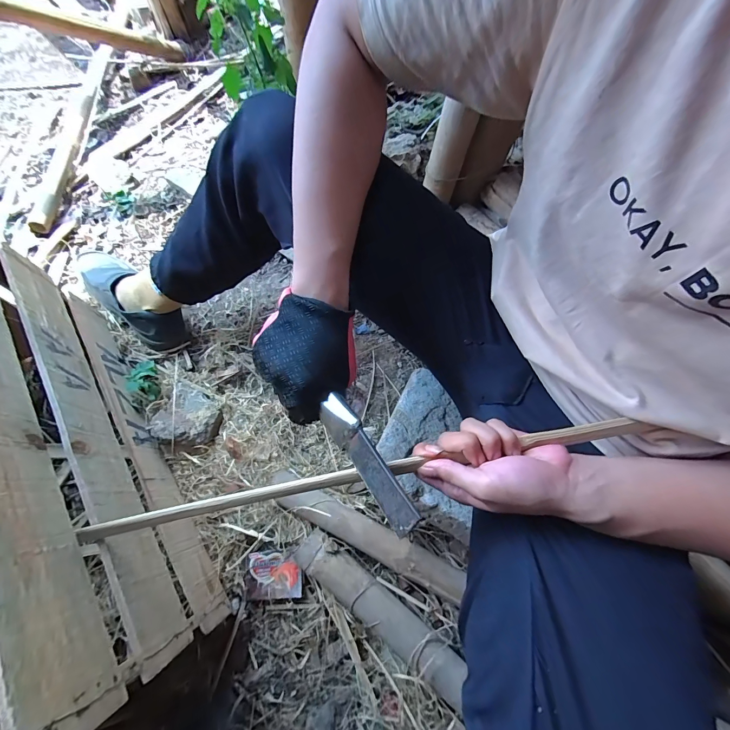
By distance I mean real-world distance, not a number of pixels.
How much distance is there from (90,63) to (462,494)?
1.380 meters

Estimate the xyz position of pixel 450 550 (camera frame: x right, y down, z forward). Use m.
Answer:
(0.133, 0.288, 0.519)

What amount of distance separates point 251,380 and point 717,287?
1.966ft

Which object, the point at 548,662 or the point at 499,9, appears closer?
the point at 499,9

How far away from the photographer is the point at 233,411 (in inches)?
23.38

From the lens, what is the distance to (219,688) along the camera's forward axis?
46.7 cm

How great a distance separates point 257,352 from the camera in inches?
13.11

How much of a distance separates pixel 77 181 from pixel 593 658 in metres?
1.196

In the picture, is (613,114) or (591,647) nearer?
(613,114)

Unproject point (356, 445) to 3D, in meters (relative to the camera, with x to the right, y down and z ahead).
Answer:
(-0.008, 0.074, 0.307)

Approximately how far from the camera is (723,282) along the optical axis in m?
0.178

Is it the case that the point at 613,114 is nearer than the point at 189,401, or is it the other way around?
the point at 613,114

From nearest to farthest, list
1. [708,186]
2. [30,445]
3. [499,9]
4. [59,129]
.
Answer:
[708,186], [499,9], [30,445], [59,129]

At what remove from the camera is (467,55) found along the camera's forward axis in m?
0.230

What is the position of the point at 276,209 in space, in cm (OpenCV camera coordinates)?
(-9.9, -17.5, 37.7)

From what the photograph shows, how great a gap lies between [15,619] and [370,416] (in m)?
0.460

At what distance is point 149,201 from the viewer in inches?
30.99

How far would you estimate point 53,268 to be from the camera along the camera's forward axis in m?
0.690

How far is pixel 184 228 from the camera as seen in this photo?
47.6cm

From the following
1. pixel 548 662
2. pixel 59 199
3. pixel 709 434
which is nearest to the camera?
pixel 548 662

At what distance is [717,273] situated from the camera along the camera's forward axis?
0.179 metres

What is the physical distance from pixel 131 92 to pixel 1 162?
13.97 inches

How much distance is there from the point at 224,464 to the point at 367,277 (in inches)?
15.22
